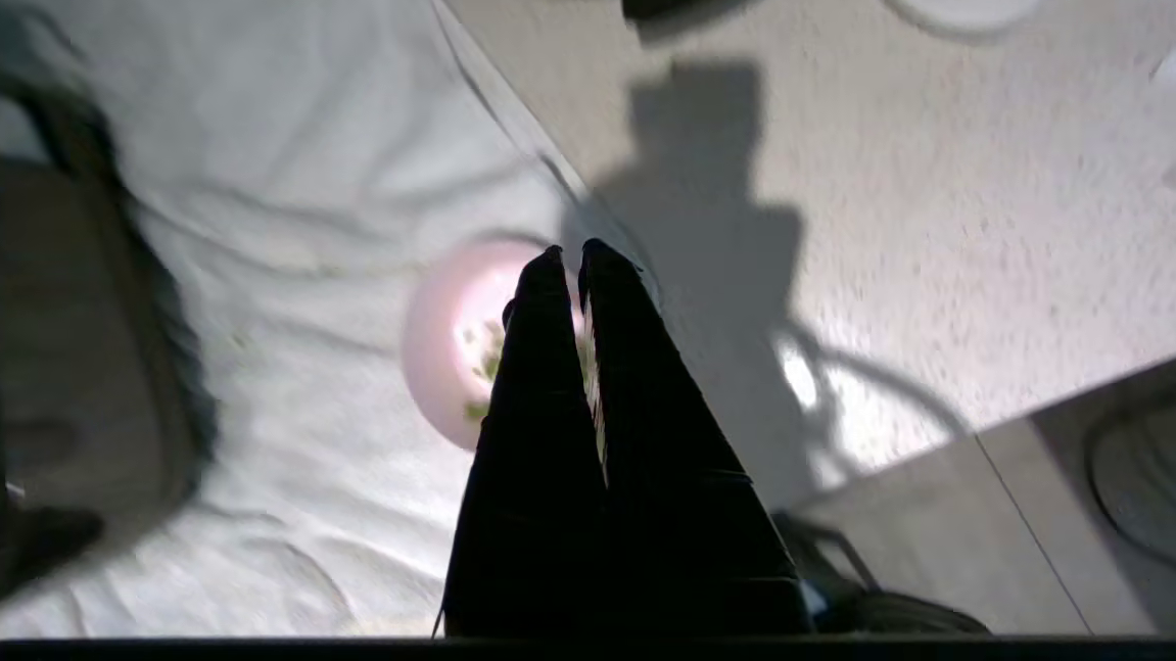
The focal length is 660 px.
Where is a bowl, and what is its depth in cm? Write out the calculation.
Location: (441, 334)
Opposite edges: (427, 419), (491, 239)
Apparent size = sqrt((491 - 427)^2 + (419 - 239)^2) = 191 px
True size: about 12.1 cm
Depth = focal length * true size / apparent size = 660 * 12.1 / 191 = 41.8 cm
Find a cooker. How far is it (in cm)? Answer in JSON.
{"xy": [29, 334], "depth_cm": 34.9}
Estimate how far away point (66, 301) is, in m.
0.375
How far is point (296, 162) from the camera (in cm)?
43.5
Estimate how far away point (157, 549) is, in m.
0.481
